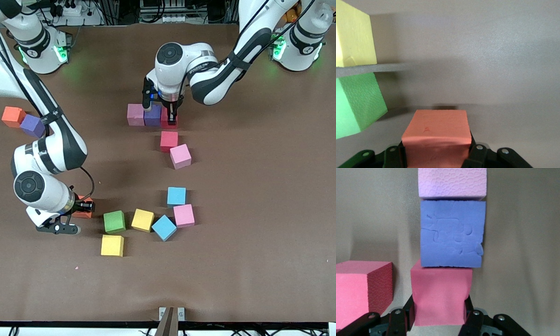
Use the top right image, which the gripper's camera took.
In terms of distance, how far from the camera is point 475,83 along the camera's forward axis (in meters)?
0.19

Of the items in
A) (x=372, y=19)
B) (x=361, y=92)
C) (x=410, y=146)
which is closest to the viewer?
(x=410, y=146)

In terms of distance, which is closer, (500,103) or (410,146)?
(410,146)

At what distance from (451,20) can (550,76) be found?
154 mm

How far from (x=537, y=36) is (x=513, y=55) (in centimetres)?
3.8

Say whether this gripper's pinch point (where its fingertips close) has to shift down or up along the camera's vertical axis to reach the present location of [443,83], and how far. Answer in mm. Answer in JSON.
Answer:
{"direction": "up", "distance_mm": 61}

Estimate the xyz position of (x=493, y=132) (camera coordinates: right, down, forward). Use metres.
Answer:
(0.066, 0.072, 0.201)

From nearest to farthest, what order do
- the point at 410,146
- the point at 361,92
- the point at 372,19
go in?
the point at 410,146, the point at 361,92, the point at 372,19

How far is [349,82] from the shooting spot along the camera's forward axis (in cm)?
14.1

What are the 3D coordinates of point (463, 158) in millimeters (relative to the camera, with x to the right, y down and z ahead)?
(13, 67, 122)

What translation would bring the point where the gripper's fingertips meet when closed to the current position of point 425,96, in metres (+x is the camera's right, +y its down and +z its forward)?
(-0.023, -0.042, 0.030)

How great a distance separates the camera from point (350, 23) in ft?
0.46

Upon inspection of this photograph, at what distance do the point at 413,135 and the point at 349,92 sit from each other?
83mm

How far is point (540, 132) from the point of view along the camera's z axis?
19.9 centimetres

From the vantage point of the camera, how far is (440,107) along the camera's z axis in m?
0.20

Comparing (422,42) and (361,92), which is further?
(422,42)

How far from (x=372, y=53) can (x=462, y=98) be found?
0.14 m

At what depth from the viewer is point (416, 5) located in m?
0.17

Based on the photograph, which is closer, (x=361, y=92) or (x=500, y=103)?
(x=361, y=92)

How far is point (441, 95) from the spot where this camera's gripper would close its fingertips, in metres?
0.05

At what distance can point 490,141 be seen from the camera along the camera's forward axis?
0.668 ft

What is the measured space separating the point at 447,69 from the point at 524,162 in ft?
0.43

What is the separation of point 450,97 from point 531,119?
0.12 m

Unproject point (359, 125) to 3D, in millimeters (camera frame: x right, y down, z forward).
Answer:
(-93, 42, 140)

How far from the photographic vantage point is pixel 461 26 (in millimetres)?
176

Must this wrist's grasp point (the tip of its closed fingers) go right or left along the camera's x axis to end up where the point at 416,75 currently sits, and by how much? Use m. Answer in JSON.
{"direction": "left", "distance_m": 0.034}

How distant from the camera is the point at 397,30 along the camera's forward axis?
0.586 ft
